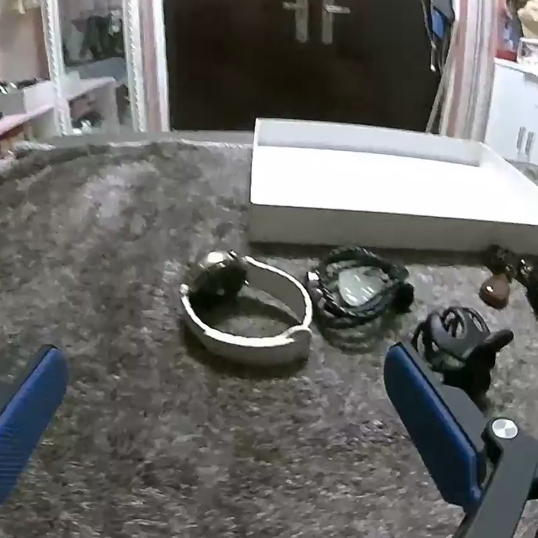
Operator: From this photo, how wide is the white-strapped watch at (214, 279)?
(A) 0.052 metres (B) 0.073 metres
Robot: B
